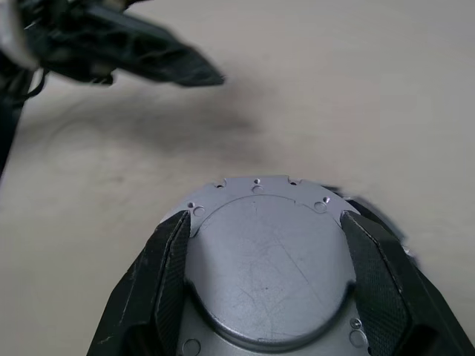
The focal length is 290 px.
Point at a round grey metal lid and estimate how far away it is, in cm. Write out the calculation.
Location: (269, 267)
Endpoints: (187, 259), (350, 259)
Apparent span = 350 − 187 = 163 px
True span ≈ 5.1 cm
Distance from the camera = focal length × true span ÷ apparent span = 290 × 5.1 ÷ 163 = 9.1 cm
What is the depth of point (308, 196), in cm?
11.3
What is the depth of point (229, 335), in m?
0.08
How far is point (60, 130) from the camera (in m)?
0.23
